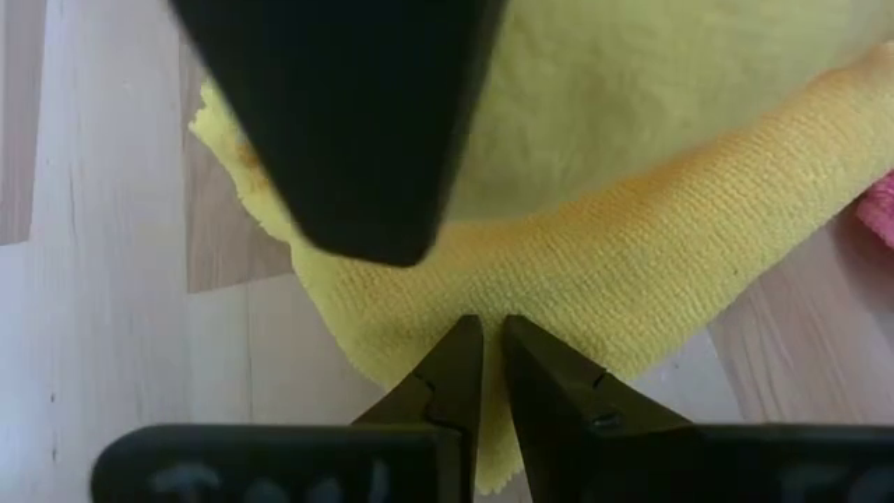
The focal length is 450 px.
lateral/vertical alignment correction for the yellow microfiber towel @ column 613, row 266 Slide 0.030 m to the right and 0.015 m up.
